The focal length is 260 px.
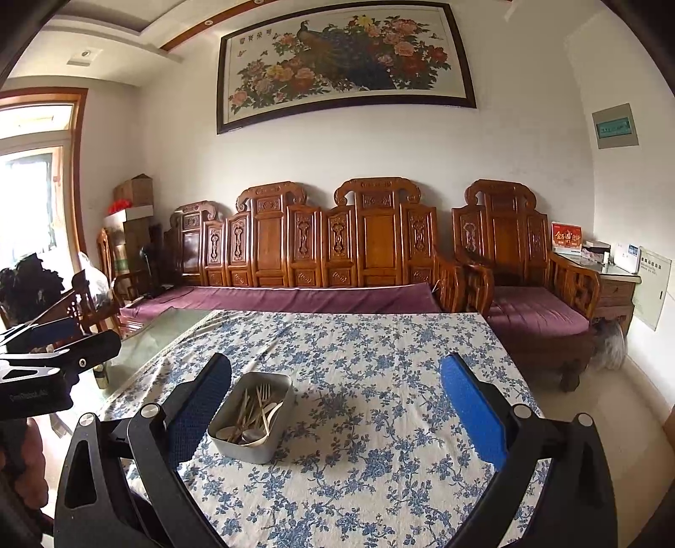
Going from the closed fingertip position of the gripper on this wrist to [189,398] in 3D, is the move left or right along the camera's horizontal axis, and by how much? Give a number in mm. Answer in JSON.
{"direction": "left", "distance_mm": 53}

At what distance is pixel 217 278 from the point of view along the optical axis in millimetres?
1761

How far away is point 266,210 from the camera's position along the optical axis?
5.364 ft

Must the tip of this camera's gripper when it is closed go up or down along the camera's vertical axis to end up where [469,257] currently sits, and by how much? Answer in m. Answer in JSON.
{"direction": "up", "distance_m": 0.189}

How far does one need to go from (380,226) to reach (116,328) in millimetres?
2035

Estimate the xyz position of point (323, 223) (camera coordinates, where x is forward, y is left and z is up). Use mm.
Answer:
(1569, 76, 376)

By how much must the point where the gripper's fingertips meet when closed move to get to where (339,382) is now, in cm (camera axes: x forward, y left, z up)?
(45.6, -0.7, -19.4)

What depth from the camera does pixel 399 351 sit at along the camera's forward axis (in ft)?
2.261

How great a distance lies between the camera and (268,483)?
32.5 centimetres

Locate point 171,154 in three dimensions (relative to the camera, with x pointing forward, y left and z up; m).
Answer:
(1.690, 1.415, 1.121)

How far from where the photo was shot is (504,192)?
1.293m

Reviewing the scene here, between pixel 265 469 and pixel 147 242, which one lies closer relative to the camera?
pixel 265 469

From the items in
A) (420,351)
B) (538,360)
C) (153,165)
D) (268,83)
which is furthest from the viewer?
(153,165)

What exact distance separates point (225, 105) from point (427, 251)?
5.853 feet

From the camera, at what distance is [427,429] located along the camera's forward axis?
417mm

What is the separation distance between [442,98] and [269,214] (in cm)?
137.4

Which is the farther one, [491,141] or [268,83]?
[268,83]

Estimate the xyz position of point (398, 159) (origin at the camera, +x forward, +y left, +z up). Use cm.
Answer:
(142.6, -38.0, 76.4)

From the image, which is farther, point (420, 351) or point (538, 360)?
point (538, 360)

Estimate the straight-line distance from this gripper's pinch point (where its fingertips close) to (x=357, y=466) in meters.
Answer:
0.356

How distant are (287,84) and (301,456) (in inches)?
77.09

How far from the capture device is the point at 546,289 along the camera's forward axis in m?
1.209

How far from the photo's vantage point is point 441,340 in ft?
2.339

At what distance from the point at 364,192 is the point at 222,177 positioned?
106.0 cm

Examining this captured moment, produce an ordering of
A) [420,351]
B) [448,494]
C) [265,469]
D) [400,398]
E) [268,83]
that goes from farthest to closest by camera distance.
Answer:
[268,83] → [420,351] → [400,398] → [265,469] → [448,494]

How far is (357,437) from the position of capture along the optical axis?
421 millimetres

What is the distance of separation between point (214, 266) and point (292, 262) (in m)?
0.625
